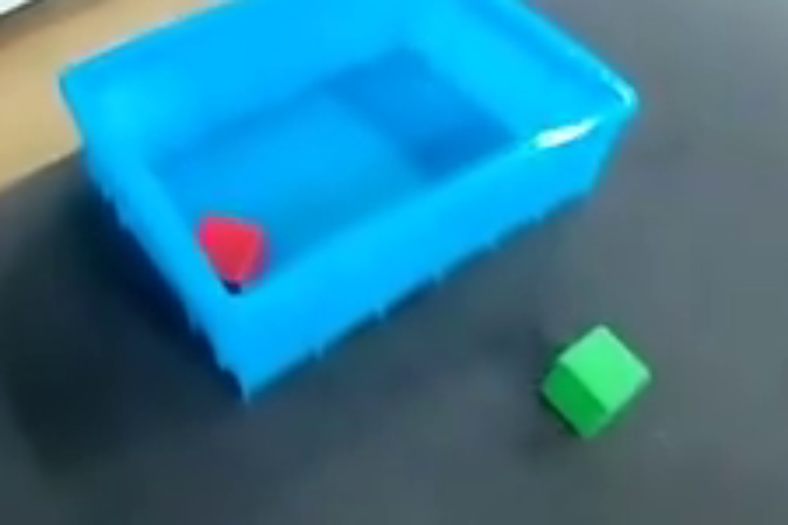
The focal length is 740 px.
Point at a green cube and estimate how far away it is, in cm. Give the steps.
Location: (593, 383)
Edge pixels: (559, 415), (626, 348)
Apparent span = √((626 − 559)² + (415 − 348)²) = 95 px
Physical span ≈ 4.0 cm
Depth = focal length × physical span ÷ apparent span = 740 × 4.0 ÷ 95 = 31.2 cm
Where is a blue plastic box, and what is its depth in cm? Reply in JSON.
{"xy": [376, 110], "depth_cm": 38.8}
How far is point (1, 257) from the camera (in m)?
0.300
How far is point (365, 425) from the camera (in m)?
0.299
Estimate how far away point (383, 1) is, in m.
0.379
